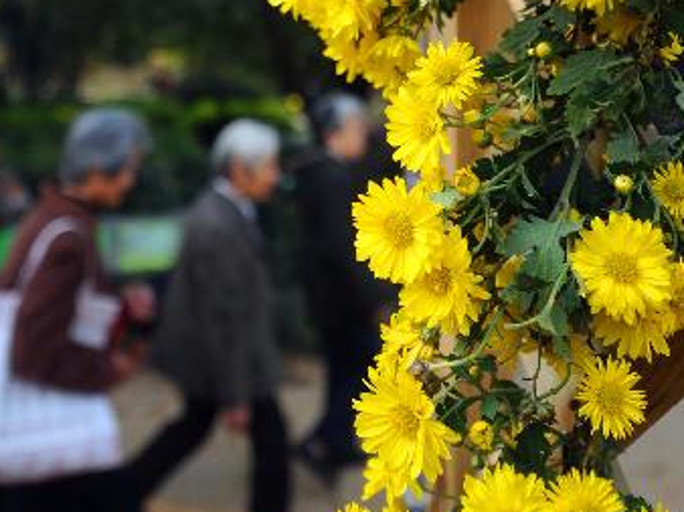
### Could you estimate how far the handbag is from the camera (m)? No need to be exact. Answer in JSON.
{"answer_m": 4.3}

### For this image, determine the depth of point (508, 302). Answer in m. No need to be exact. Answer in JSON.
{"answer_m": 2.6}

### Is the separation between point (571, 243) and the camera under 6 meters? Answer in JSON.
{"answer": true}

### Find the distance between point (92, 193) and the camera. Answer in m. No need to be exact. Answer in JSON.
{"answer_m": 4.4}

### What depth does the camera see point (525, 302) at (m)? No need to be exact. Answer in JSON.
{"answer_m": 2.6}

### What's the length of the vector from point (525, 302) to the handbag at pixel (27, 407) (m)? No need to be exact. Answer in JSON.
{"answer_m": 2.1}

